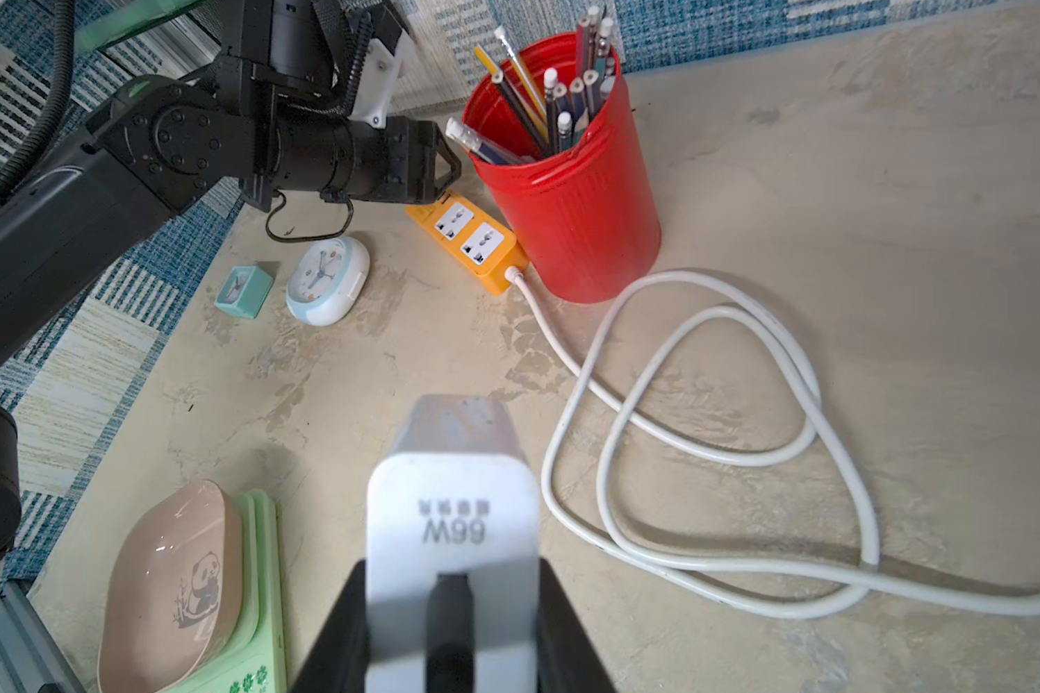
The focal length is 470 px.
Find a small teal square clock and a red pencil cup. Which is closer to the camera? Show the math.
Small teal square clock: at (249, 282), depth ≈ 61.6 cm
Red pencil cup: at (578, 201), depth ≈ 29.8 cm
Comparison: 29.8 < 61.6
Answer: red pencil cup
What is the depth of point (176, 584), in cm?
42.6
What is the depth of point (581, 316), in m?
0.391
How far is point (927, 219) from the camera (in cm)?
30.0
